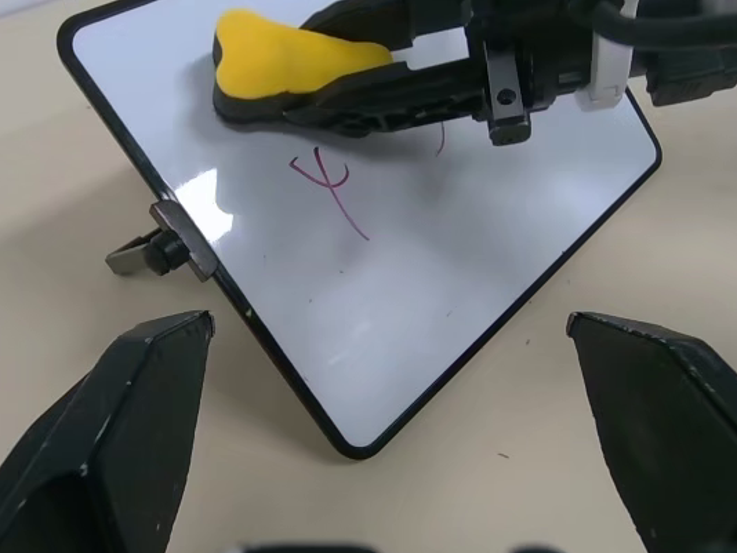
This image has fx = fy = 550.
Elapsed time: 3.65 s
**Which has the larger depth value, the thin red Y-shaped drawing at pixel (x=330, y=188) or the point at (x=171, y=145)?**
thin red Y-shaped drawing at pixel (x=330, y=188)

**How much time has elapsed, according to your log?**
3.65 s

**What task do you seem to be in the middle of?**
Wiping red marker off a whiteboard with an eraser.

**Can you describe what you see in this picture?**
A black robotic gripper holds a yellow and black eraser against a black-framed whiteboard with a few red marks on it, lying on a beige surface, while dark gripper fingers show at the lower edges.

